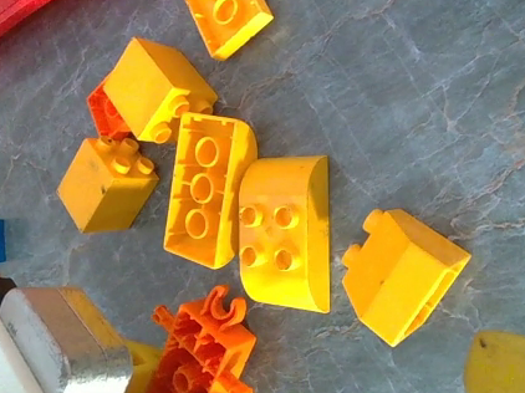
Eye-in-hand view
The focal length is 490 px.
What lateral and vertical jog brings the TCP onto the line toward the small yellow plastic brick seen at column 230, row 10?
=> 4 mm right; 42 mm up
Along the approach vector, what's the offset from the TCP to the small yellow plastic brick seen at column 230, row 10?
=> 161 mm
